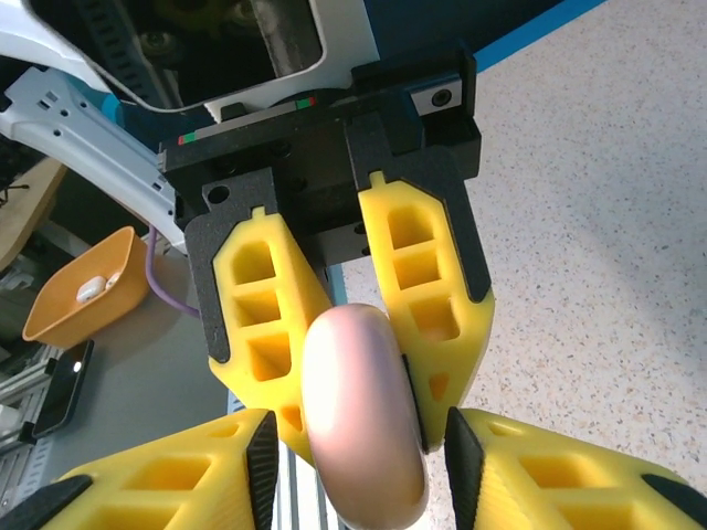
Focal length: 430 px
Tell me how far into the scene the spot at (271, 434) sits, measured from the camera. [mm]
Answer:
Approximately 87 mm.
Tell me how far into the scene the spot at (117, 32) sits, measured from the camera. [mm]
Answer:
Approximately 71 mm.
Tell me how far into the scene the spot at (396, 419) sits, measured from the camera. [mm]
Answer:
Approximately 80 mm.
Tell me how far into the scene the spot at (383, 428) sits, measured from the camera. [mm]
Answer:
Approximately 79 mm.
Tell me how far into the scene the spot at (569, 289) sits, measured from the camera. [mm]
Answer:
Approximately 383 mm.
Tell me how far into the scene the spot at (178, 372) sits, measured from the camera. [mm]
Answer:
Approximately 582 mm.
